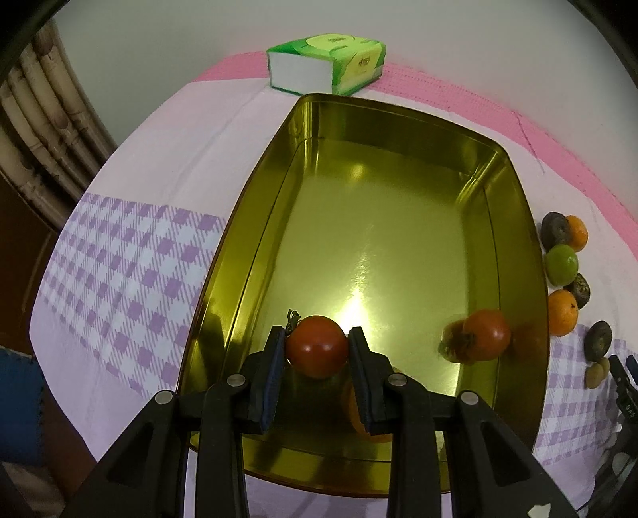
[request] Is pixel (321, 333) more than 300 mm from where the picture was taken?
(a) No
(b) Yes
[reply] (a)
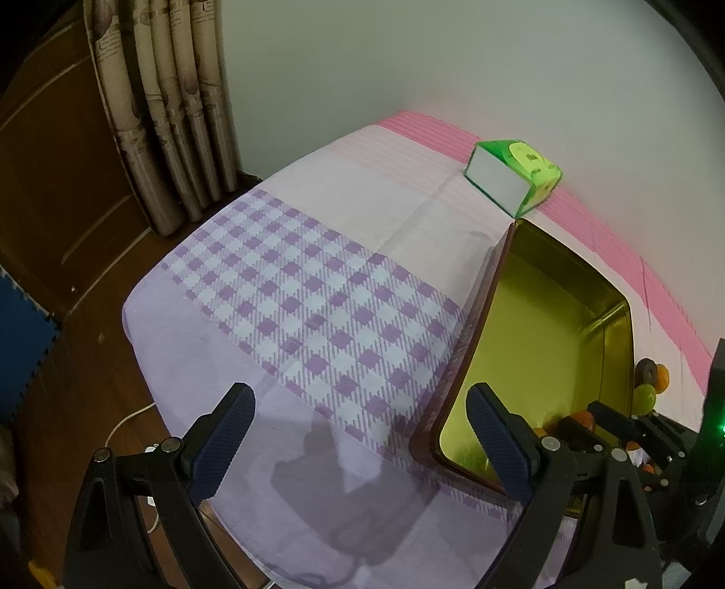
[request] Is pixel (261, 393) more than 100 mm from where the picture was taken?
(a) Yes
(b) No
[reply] (a)
